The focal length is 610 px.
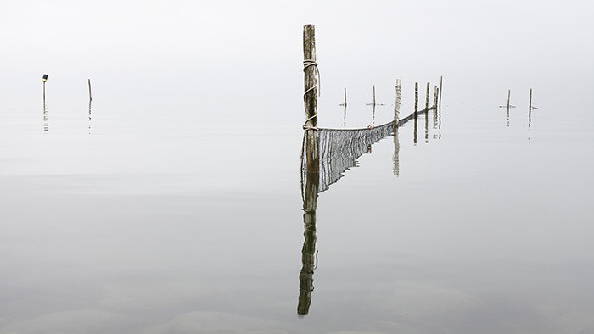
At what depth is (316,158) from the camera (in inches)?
483

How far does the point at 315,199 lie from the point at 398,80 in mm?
19779

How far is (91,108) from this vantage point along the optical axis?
6700 centimetres

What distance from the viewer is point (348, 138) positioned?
56.5 ft

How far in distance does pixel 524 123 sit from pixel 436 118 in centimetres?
972

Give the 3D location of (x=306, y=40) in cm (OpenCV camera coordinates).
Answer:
(19, -245, 1171)

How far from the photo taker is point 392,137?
94.5ft

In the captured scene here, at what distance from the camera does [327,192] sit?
1187 cm

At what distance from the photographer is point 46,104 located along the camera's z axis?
78.1 m

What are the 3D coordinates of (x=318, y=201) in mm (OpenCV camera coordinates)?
(392, 623, 10984)

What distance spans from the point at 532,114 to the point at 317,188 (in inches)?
2529

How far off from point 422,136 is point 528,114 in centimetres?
4312

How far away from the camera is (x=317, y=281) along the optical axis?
6184mm

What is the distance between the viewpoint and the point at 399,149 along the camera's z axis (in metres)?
22.8

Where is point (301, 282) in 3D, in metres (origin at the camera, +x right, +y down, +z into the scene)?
(0.05, 1.17, 6.14)

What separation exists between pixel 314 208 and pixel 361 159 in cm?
842

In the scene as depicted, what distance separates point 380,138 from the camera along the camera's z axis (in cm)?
2722
